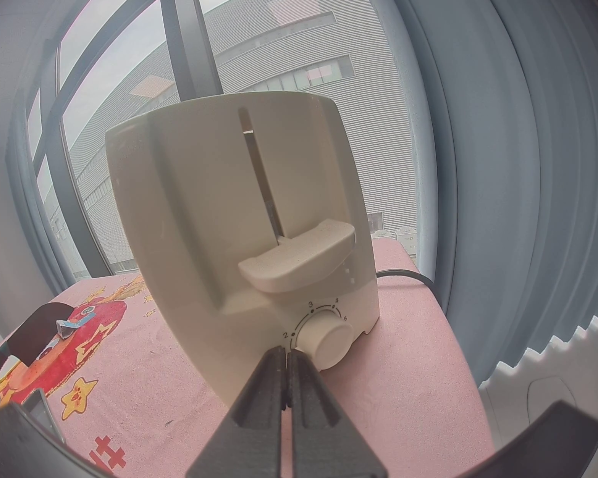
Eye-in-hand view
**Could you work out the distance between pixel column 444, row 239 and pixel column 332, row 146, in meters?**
approximately 0.44 meters

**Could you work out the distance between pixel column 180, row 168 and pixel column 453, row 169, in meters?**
approximately 0.46 meters

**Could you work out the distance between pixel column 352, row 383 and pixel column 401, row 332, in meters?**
approximately 0.05 meters

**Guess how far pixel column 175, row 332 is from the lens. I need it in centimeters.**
approximately 6 centimeters

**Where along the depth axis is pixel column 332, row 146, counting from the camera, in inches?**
approximately 4 inches

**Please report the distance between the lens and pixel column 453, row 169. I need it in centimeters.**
approximately 33 centimeters

